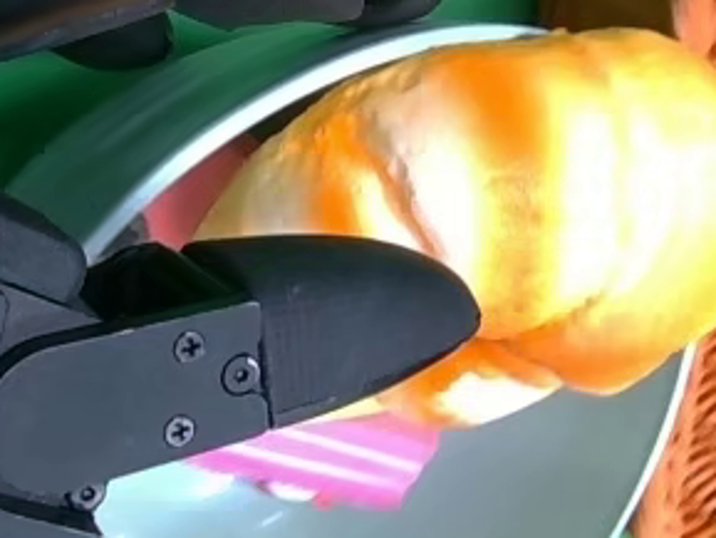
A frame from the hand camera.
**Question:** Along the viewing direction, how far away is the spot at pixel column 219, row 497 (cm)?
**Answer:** 32.3 cm

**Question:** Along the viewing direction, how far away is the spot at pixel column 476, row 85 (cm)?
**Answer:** 15.8 cm

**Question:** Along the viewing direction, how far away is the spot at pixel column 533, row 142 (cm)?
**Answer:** 15.7 cm

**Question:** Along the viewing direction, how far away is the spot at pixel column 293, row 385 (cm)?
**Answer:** 13.2 cm

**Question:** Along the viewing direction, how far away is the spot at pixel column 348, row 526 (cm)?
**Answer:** 34.6 cm

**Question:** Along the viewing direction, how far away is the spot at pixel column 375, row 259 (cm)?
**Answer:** 14.1 cm

